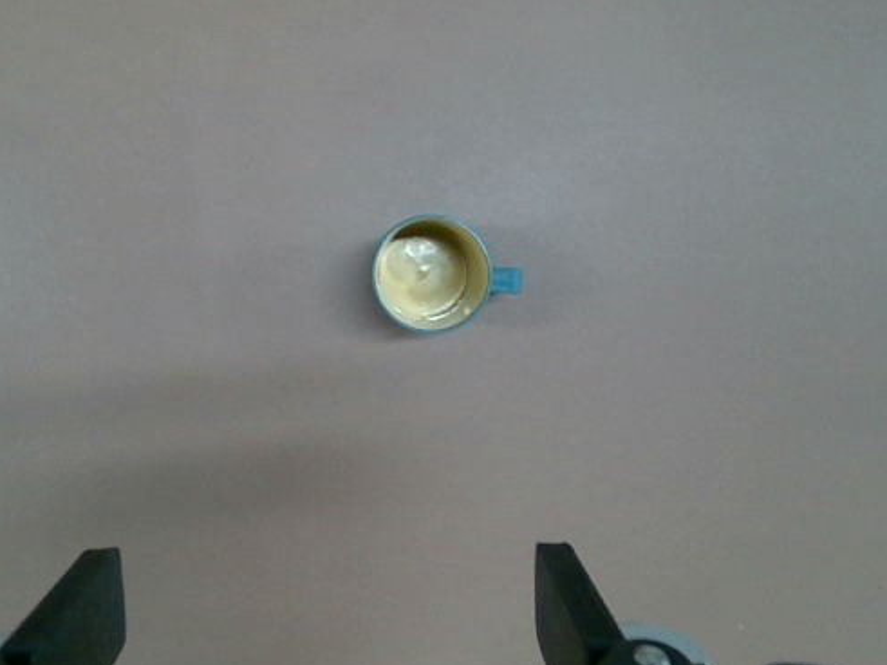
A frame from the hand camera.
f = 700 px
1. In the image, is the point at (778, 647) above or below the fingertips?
The point at (778, 647) appears below the fingertips in the image.
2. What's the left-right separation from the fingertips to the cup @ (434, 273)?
6.1 cm right, roughly.
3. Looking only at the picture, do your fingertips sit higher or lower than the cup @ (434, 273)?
The fingertips are lower in the picture.
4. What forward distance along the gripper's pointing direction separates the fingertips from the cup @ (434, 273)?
Around 40.8 cm to go.
